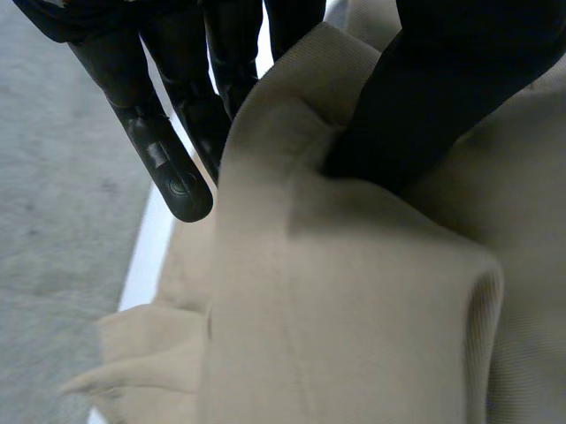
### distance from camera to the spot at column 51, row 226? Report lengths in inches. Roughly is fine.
21 in

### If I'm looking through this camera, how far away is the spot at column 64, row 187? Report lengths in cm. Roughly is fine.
57 cm

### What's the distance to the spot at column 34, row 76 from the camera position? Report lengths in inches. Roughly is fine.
23 in

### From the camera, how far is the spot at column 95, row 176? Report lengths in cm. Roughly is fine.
61 cm

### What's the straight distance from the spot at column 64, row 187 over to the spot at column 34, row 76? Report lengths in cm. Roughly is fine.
20 cm

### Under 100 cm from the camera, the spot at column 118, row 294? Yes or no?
yes

